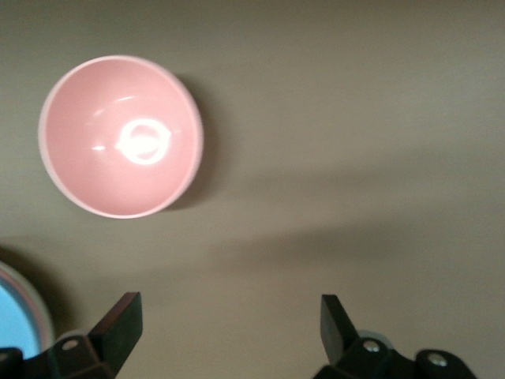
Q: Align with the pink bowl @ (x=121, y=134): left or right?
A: left
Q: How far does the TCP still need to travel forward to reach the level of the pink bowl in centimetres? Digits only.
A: 15
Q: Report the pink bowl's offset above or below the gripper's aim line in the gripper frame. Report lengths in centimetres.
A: 10 up
